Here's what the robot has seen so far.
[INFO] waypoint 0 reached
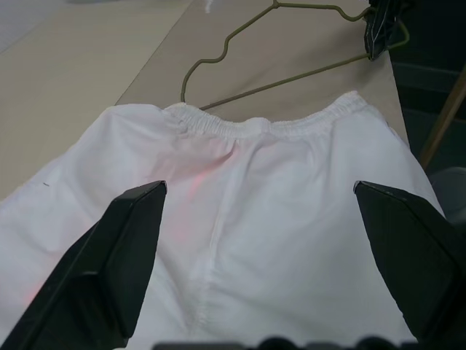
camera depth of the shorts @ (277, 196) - 10.2in
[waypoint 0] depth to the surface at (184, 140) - 12.2in
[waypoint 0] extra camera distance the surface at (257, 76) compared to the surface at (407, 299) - 12.8in
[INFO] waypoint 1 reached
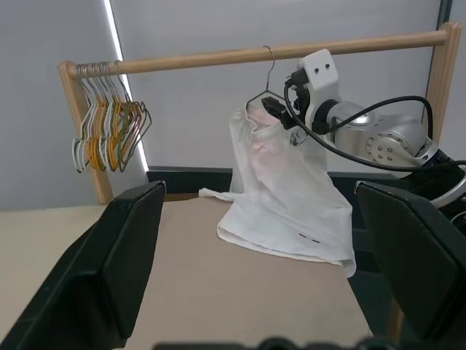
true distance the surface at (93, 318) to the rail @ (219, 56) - 22.1in
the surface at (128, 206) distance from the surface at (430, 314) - 3.1in
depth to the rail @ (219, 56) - 21.9in
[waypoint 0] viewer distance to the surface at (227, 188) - 10.6in
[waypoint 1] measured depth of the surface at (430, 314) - 2.6in
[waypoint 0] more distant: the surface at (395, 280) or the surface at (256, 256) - The surface at (256, 256)
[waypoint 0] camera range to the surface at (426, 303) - 2.6in
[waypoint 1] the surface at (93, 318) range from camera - 2.5in
